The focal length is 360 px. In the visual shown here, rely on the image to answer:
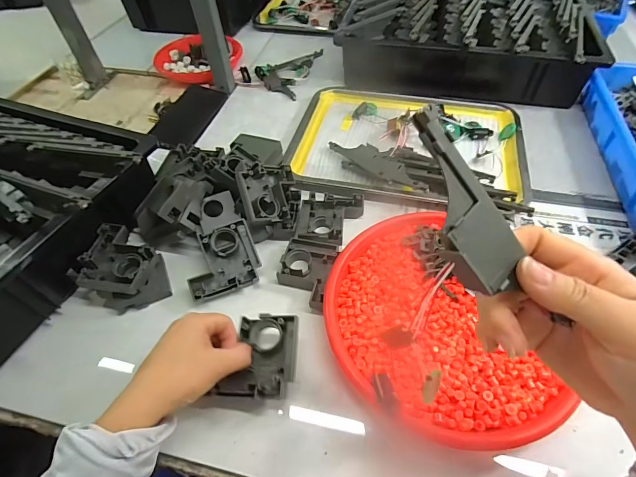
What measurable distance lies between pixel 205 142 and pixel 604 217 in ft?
1.981

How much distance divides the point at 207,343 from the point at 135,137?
306 millimetres

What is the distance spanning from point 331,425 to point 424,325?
0.131 meters

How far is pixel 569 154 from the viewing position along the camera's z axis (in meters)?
0.551

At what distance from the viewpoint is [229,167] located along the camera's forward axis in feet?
1.500

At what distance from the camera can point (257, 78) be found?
73.0 centimetres

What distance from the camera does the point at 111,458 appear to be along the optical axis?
0.242 m

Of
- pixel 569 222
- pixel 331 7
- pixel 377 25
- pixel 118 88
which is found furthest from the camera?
pixel 331 7

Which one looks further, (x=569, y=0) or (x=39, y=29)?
(x=39, y=29)

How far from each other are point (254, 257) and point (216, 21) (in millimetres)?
451

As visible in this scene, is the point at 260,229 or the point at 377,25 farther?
the point at 377,25

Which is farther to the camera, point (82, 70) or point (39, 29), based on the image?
point (39, 29)

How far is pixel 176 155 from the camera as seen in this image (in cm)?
56.9

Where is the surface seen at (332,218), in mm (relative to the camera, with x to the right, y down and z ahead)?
(19, -27, 477)

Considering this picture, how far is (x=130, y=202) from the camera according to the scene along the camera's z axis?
450 millimetres

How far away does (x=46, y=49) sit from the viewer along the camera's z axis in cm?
113.9

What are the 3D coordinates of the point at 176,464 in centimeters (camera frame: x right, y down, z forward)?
(-12.6, 20.2, 31.8)

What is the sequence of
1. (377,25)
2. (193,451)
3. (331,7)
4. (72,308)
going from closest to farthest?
1. (193,451)
2. (72,308)
3. (377,25)
4. (331,7)

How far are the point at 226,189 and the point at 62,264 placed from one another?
8.09 inches

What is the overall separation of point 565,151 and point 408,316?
41.8 centimetres

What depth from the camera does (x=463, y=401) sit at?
31.3 centimetres

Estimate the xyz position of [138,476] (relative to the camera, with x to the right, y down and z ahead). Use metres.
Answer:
(-0.134, 0.177, 0.265)

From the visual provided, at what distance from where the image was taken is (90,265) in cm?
41.0
